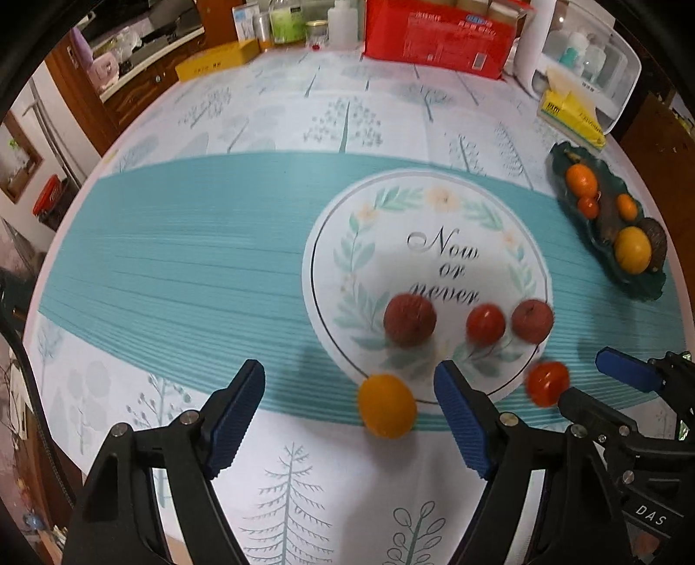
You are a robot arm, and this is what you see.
Query: The reddish rough fruit at pixel (408, 316) width (mm)? Just the number.
Result: 30
Query: Please tell me the depth of the orange fruit at pixel (387, 405) as seen from the camera. Measure in mm. Just the number.
Result: 124
